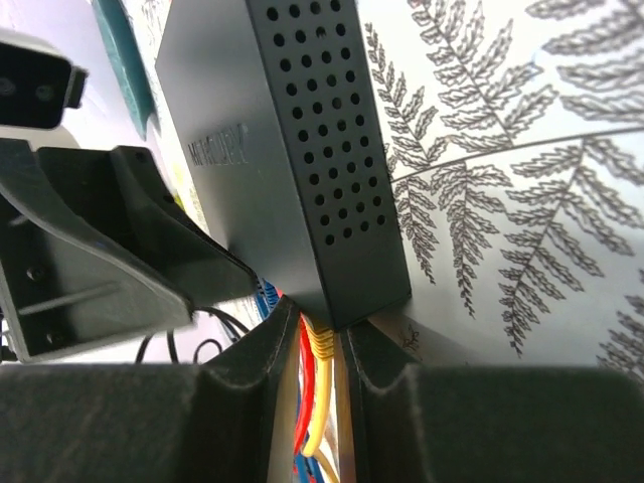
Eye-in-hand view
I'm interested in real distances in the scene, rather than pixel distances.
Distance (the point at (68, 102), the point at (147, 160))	5.1 centimeters
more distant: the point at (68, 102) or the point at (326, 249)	The point at (68, 102)
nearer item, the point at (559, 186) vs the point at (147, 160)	The point at (559, 186)
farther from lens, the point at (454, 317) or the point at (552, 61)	The point at (454, 317)
